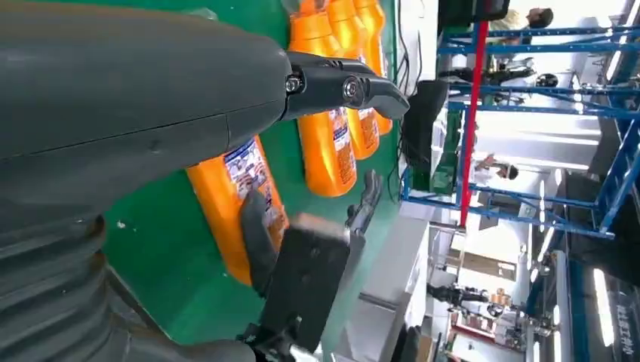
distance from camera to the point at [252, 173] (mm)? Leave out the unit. 320
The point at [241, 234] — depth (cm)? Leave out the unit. 31.9
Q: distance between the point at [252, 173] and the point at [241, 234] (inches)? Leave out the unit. 2.4
